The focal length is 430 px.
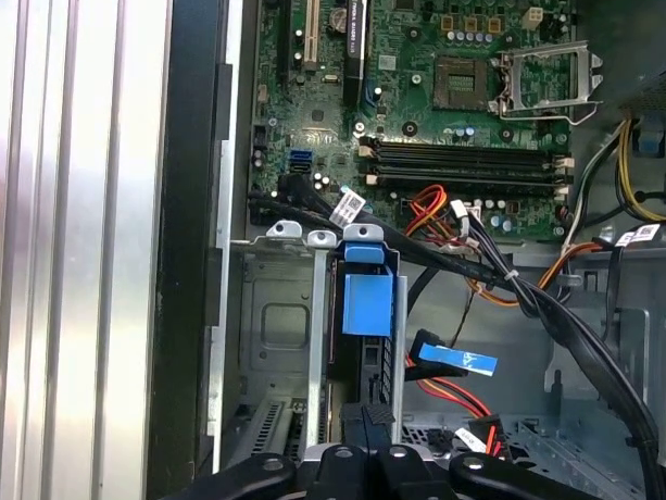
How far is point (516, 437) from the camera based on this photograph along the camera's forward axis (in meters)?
0.317

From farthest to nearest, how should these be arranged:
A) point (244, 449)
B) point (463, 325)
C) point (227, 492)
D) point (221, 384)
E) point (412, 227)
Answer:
point (463, 325) → point (412, 227) → point (244, 449) → point (221, 384) → point (227, 492)

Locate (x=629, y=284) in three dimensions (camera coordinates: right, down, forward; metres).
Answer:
(0.180, 0.021, 0.257)

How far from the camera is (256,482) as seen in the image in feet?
0.316

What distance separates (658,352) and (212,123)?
22.0 centimetres

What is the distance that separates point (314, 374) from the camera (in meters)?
0.189

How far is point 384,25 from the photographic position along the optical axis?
0.338 meters

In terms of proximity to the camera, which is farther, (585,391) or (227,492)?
(585,391)

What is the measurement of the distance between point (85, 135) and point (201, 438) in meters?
0.286

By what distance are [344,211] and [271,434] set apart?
0.467 feet

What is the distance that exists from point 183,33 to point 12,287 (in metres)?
0.285

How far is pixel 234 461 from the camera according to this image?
0.720 feet

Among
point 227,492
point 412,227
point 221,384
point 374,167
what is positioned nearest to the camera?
point 227,492

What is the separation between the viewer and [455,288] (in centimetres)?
34.5

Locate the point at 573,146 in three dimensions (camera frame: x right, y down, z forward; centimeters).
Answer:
(19.2, -8.3, 34.3)

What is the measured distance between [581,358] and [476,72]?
224 mm

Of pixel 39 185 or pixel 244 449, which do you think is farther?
pixel 39 185

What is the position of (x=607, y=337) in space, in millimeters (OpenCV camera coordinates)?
(175, 56, 270)

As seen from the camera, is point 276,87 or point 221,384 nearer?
point 221,384

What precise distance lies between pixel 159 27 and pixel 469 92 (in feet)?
0.843

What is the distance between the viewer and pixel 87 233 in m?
0.346

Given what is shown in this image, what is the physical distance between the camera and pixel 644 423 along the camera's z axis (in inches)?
8.24

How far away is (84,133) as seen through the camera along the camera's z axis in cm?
34.9
